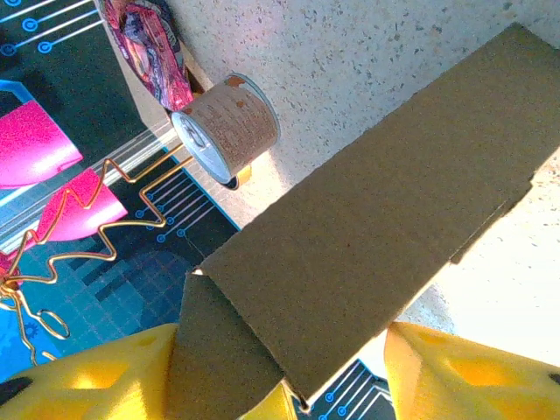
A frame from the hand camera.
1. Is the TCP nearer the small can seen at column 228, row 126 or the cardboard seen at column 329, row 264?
The cardboard.
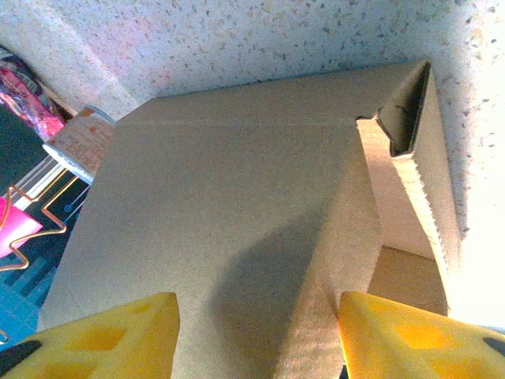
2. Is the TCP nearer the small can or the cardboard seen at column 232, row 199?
The cardboard.
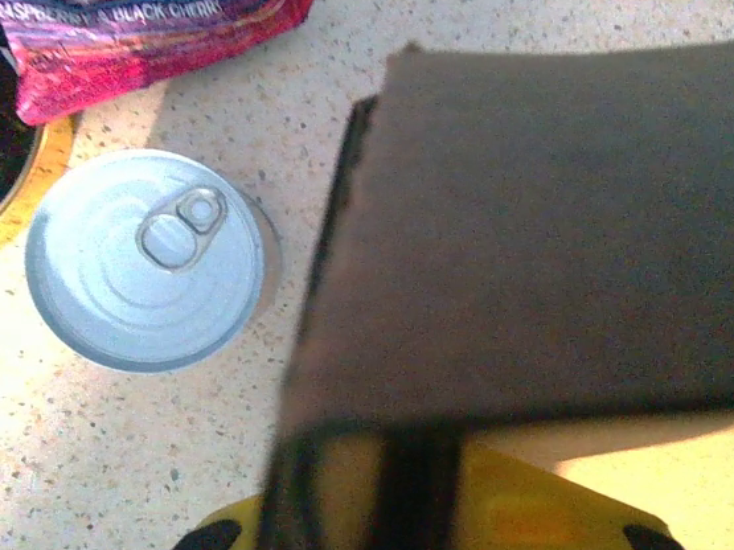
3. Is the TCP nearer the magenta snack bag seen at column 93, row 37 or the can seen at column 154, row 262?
The can.
